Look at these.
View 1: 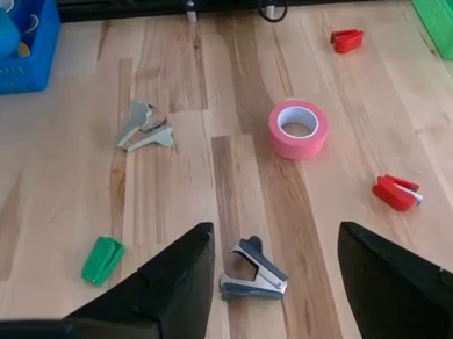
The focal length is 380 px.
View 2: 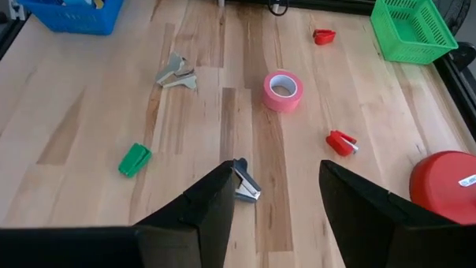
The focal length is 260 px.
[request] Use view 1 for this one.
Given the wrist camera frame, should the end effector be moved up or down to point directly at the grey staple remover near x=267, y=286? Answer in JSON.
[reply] {"answer": "down"}
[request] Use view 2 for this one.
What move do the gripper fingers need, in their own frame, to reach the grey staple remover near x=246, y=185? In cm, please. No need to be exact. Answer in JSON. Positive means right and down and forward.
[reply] {"right_cm": -2, "down_cm": 12, "forward_cm": 17}
